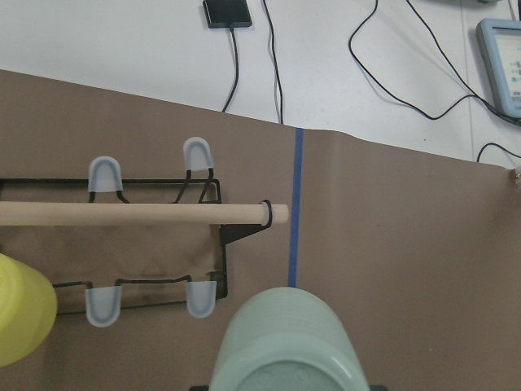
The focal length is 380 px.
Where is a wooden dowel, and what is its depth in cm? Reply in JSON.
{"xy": [15, 213], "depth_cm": 21.3}
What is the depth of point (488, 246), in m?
0.548
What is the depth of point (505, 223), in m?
0.566
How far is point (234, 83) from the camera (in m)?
0.590
